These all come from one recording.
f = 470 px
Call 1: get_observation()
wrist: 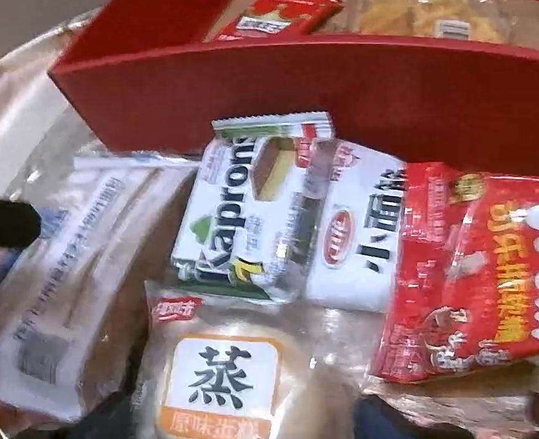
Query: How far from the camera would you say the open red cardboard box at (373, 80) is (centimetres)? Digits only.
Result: 16.5
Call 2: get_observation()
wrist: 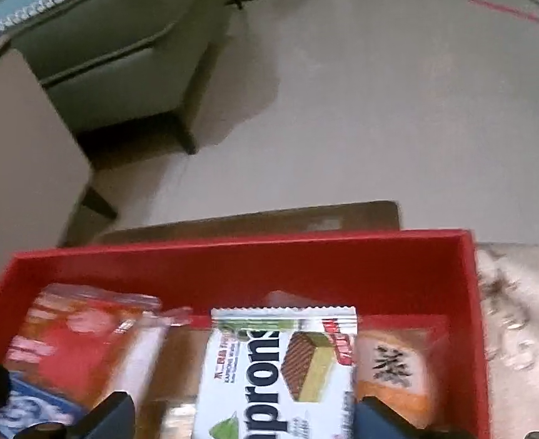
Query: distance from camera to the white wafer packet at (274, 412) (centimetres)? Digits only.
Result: 12.5
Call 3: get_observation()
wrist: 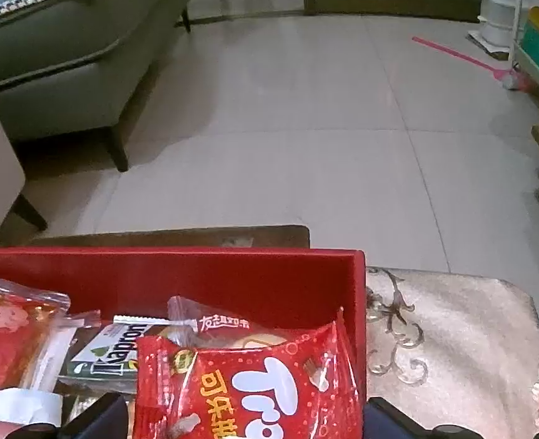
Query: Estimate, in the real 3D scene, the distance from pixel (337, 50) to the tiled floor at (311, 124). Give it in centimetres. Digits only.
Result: 44.2
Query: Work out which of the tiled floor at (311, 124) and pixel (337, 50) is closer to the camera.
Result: tiled floor at (311, 124)
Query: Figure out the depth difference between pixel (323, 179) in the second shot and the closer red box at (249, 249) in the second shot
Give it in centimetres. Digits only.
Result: 54.8
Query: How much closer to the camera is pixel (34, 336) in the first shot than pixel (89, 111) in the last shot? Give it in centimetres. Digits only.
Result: 62.0
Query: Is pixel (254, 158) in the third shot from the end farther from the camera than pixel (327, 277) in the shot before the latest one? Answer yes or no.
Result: No
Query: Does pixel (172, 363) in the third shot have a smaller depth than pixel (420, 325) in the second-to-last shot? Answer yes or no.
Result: Yes
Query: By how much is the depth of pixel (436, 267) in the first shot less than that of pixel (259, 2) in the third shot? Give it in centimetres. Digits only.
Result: 162.5
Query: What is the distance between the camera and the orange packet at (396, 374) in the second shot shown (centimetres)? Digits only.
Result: 18.0
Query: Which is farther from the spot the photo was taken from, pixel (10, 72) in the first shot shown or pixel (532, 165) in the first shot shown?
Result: pixel (10, 72) in the first shot shown
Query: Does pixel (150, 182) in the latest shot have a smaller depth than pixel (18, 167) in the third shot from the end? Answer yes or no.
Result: No
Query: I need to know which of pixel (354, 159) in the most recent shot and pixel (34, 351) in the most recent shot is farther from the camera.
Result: pixel (354, 159) in the most recent shot
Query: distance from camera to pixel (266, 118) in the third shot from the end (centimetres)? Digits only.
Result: 19.5
